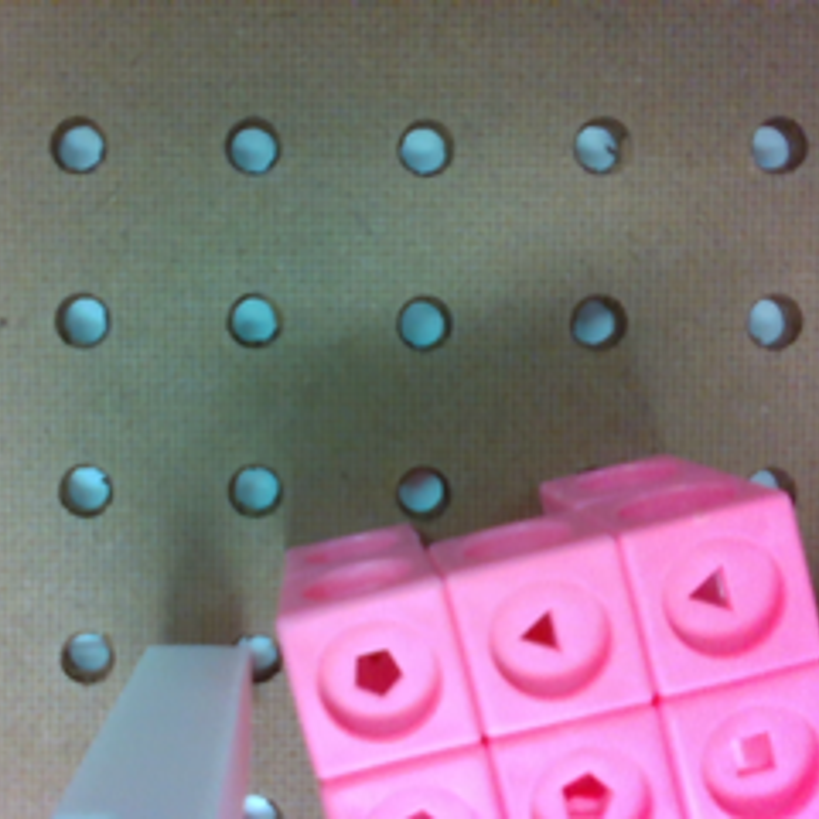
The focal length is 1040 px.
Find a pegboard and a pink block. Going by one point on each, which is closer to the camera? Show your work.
Pegboard: at (684, 233), depth ≈ 15.3 cm
Pink block: at (534, 588), depth ≈ 11.8 cm
Comparison: 11.8 < 15.3
Closer: pink block
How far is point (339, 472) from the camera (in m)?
0.155
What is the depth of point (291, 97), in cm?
15.2
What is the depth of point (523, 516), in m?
0.156
